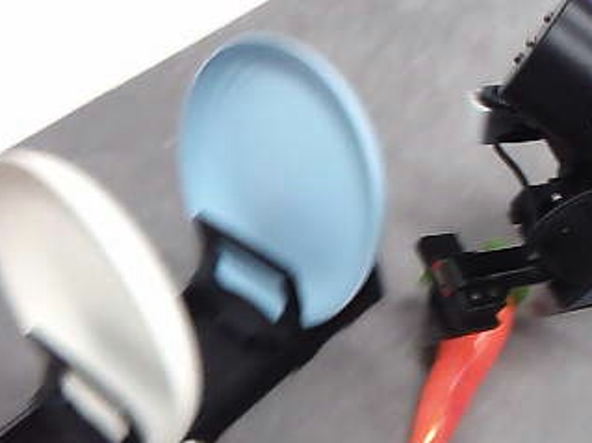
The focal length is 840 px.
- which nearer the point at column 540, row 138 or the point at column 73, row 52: The point at column 540, row 138
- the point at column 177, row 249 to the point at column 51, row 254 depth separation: 16.0 centimetres
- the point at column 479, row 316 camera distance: 50.3 centimetres
